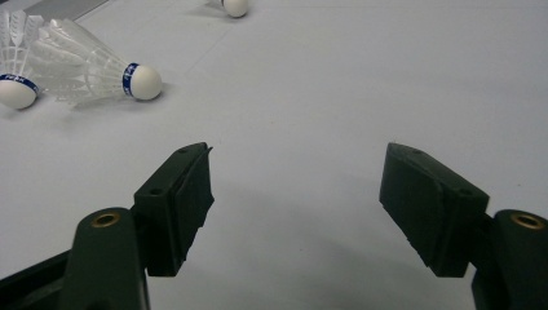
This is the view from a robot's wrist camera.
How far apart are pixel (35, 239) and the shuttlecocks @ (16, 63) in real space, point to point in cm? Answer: Around 17.2 cm
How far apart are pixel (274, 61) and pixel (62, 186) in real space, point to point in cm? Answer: Around 17.4 cm
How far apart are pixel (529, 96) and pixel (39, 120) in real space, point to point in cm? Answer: Around 34.7 cm
